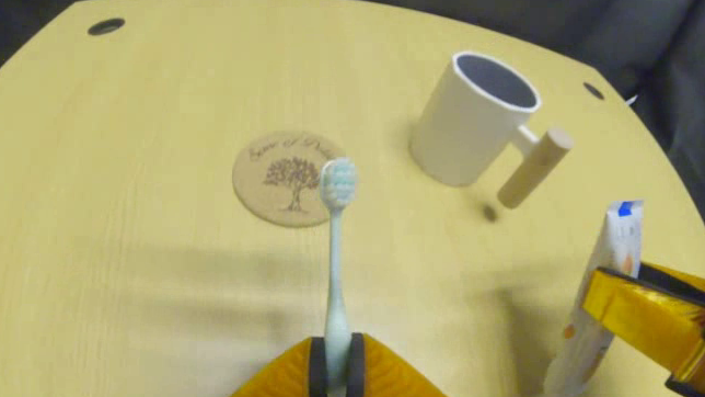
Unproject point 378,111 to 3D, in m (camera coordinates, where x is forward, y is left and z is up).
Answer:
(0.358, -0.028, 0.104)

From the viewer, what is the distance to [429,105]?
291mm

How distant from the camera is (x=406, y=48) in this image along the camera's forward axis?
462mm

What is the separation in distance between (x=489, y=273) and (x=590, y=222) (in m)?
0.181

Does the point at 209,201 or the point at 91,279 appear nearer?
the point at 91,279

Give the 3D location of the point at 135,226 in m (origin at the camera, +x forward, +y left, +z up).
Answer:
(0.214, 0.154, -0.023)

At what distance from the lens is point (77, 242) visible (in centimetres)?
19.2

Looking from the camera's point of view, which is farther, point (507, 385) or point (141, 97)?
point (141, 97)

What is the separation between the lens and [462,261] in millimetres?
263

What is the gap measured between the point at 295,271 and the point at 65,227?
18.1 centimetres

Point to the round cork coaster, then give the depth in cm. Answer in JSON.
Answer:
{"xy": [289, 178], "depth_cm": 27.4}

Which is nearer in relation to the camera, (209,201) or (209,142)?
(209,201)

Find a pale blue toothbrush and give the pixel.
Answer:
(335,258)

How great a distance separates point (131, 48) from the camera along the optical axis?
349mm

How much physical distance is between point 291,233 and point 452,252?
12.7 centimetres

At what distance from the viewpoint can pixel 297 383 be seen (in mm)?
104

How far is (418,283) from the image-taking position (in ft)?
0.795

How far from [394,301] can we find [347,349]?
0.336 ft

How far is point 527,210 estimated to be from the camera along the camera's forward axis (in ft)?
1.050
